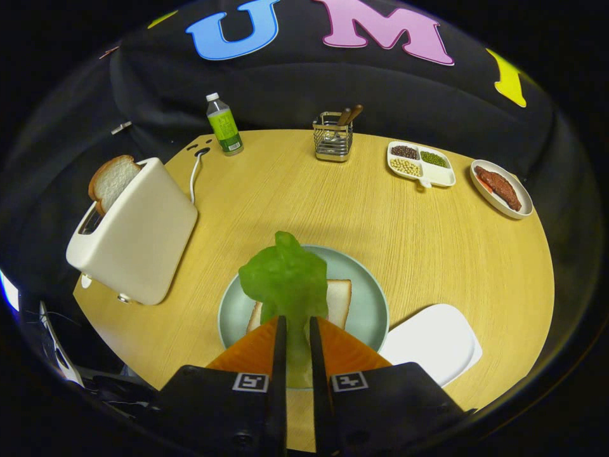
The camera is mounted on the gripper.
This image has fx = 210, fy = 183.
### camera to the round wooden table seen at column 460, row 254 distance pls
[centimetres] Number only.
26.5

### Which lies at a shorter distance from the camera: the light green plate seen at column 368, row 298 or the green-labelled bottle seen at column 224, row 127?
light green plate

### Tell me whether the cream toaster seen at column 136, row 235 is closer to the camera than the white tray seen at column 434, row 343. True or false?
False

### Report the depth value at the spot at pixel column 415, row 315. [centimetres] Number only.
21.0

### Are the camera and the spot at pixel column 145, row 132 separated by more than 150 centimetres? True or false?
False

